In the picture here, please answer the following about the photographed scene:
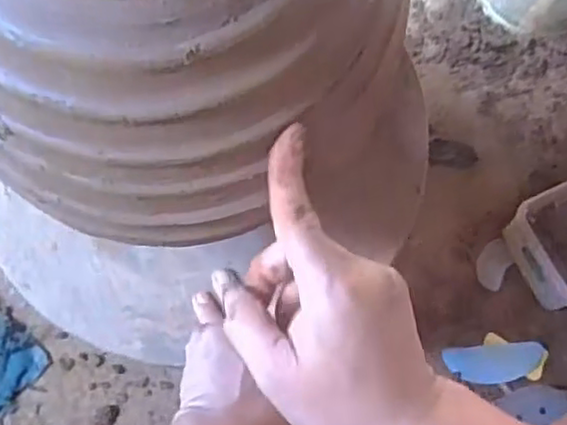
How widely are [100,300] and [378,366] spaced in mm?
300

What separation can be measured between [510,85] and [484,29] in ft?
0.277

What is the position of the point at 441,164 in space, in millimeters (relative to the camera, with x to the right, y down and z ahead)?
(196, -59, 845)

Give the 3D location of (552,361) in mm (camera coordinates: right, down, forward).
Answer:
(326, 181, 816)

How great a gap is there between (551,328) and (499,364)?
0.290 ft

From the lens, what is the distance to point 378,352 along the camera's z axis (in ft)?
1.075

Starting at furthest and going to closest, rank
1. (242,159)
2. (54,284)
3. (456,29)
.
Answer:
(456,29) > (54,284) > (242,159)

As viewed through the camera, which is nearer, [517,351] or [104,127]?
[104,127]

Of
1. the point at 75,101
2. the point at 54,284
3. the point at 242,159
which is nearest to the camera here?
the point at 75,101

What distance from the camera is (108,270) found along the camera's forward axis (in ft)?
1.826

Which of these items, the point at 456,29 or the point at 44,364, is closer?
the point at 44,364

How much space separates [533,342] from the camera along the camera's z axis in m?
0.798

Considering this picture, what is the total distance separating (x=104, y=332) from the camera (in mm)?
545

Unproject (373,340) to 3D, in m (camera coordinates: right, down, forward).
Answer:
(0.044, 0.063, 0.327)

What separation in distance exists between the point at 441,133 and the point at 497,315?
0.246 metres

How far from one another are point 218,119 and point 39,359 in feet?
1.940

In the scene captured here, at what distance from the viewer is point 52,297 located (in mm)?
550

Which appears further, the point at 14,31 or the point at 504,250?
the point at 504,250

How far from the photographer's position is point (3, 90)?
0.309 metres

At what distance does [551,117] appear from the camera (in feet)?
2.932

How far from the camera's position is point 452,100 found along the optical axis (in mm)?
898

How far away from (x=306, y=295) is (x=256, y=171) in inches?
2.77

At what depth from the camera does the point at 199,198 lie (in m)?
0.353
